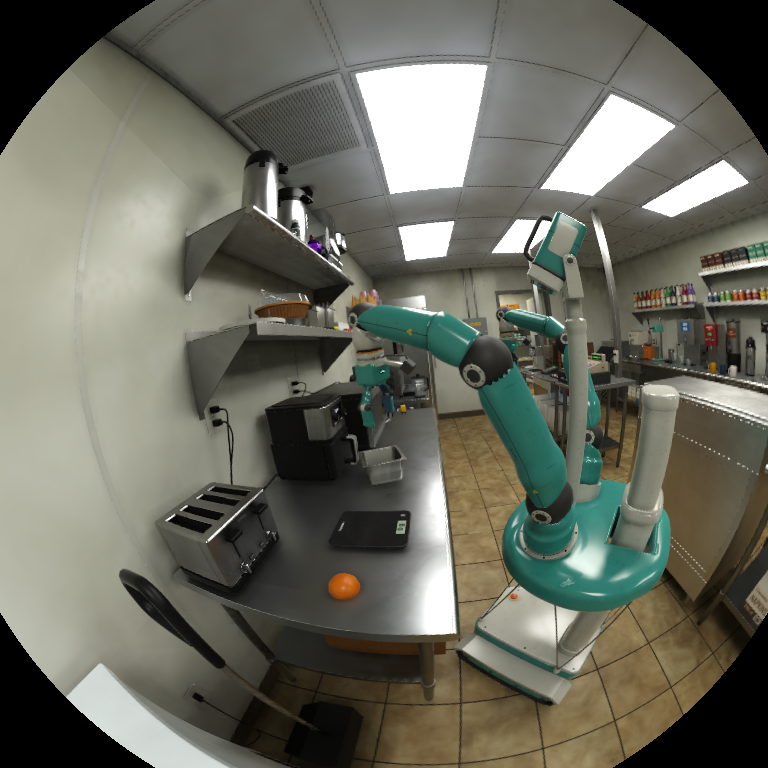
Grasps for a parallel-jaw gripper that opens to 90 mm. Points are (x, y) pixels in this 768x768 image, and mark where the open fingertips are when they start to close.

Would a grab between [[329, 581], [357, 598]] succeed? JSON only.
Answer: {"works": true}

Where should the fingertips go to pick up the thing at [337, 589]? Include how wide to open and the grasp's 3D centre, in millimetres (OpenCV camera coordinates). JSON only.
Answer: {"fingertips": [[325, 591], [360, 578]], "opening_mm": 88, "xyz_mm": [-92, 456, 487]}

